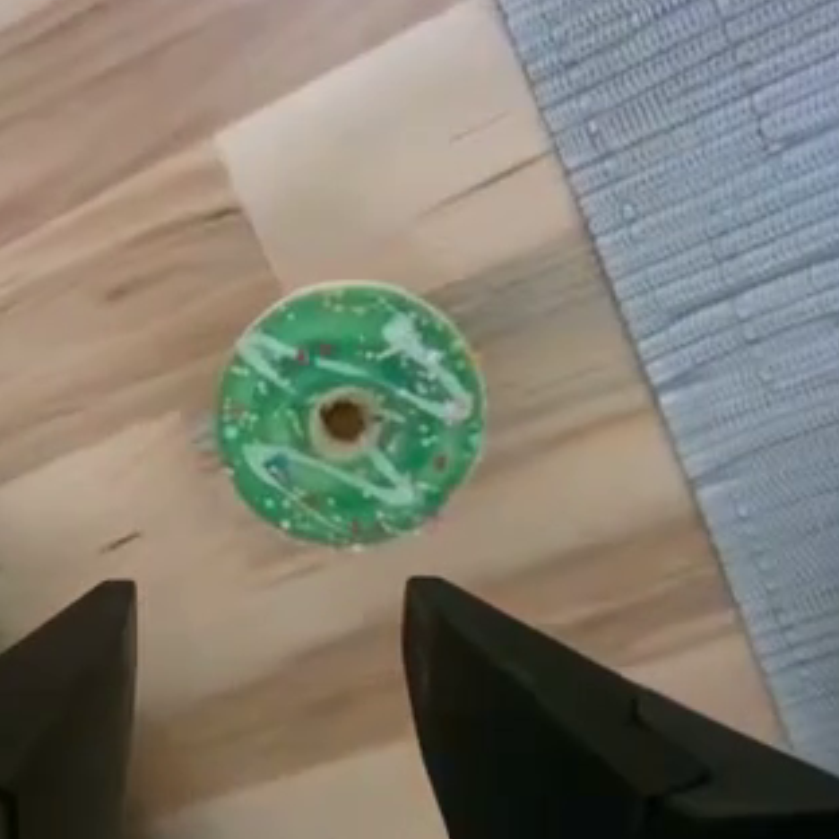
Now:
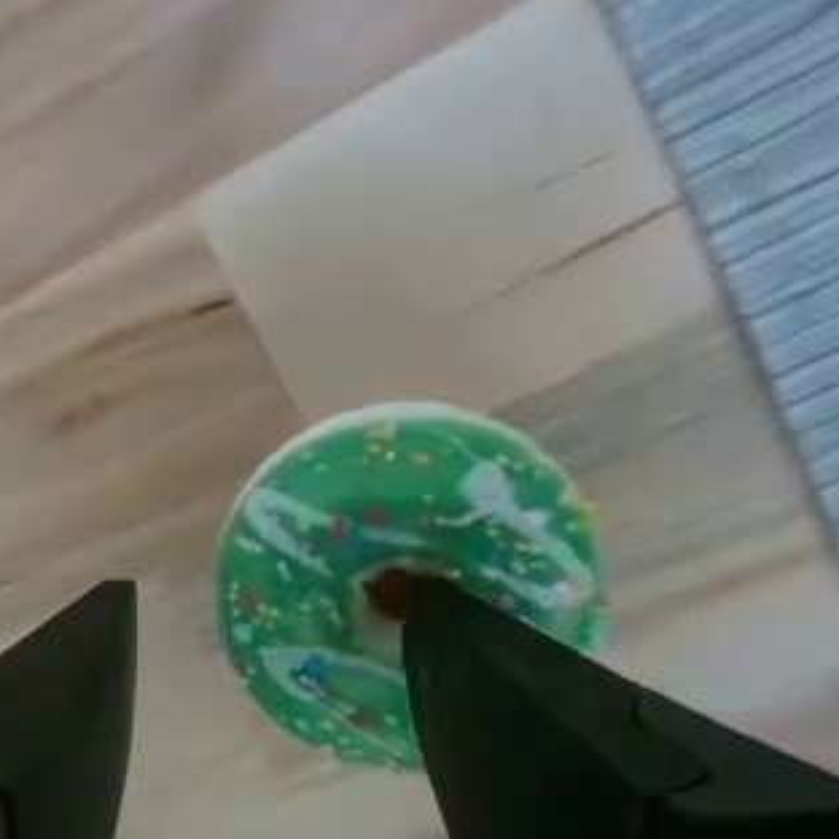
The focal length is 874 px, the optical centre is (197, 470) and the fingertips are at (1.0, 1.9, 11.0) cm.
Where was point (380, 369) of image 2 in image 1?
[342, 262]
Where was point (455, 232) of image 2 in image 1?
[398, 166]
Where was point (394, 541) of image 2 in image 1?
[339, 370]
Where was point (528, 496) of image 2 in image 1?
[430, 341]
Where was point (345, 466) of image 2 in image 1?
[307, 316]
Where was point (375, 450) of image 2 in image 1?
[328, 305]
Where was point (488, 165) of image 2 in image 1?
[421, 119]
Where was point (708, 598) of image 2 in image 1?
[567, 442]
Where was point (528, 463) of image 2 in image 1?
[432, 320]
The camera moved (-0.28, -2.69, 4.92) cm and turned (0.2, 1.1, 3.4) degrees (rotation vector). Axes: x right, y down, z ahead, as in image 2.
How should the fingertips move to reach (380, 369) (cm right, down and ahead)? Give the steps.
Match in image 1: (342, 262)
Lens distortion: small
Corrected for the turn = (342, 262) rotated by (-0.2, -1.1, -3.4) degrees = (312, 258)
Parallax in y = 258 - 369 = -111 px
Pixels from centre = 258 - 470 = -212 px
Depth = (focal length · move down - pixels from centre · move ahead) / parallax = (874 · (-2.69) - (-212) · 4.92) / (-111) = (-2351.06 - (-1043.04)) / (-111) = -1308.02 / (-111) = 11.8 cm
Right of the camera = (x - centre x) · depth / focal length = (380 - 197) · 11.8 / 874 = 2.5 cm
Down from the camera = (y - centre y) · depth / focal length = (369 - 470) · 11.8 / 874 = -1.4 cm
Offset = (right, down, depth) - fingertips = (2.5, -1.4, 11.8) - (1.0, 1.9, 11.0) = (1.5, -3.3, 0.8) cm
Between the fingers? no
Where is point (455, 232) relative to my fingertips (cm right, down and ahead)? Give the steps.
Match in image 1: (398, 166)
Lens distortion: small
Corrected for the turn = (398, 166) rotated by (-0.2, -1.1, -3.4) degrees = (362, 160)
Parallax in x = 362 - 455 = -93 px
Pixels from centre = 362 - 197 = 165 px
Depth = (focal length · move right - pixels from centre · move ahead) / parallax = (874 · (-0.28) - 165 · 4.92) / (-93) = (-244.72 - 811.8) / (-93) = -1056.52 / (-93) = 11.4 cm
Right of the camera = (x - centre x) · depth / focal length = (455 - 197) · 11.4 / 874 = 3.4 cm
Down from the camera = (y - centre y) · depth / focal length = (232 - 470) · 11.4 / 874 = -3.1 cm
Offset = (right, down, depth) - fingertips = (3.4, -3.1, 11.4) - (1.0, 1.9, 11.0) = (2.4, -5.0, 0.4) cm
Between the fingers? no
